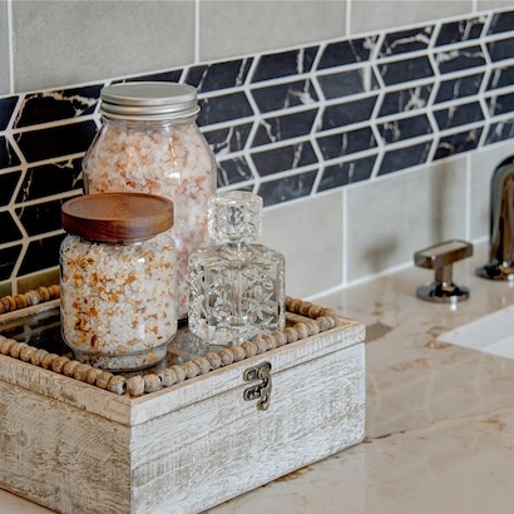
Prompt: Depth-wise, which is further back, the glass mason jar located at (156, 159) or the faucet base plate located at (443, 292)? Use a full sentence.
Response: Between the glass mason jar located at (156, 159) and the faucet base plate located at (443, 292), the one lying at greater depth is the faucet base plate.

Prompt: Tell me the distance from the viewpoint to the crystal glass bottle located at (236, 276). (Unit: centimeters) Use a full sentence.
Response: The distance between the lens and the crystal glass bottle located at (236, 276) is 146.6 cm.

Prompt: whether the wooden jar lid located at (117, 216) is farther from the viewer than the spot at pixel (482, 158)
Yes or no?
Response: No

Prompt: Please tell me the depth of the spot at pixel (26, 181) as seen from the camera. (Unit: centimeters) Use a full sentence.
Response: The distance from the camera to the spot at pixel (26, 181) is 156.2 cm.

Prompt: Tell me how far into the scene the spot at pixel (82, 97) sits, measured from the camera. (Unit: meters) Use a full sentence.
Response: The spot at pixel (82, 97) sits 1.579 m from the camera.

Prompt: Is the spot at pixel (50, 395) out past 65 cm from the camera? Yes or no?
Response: Yes

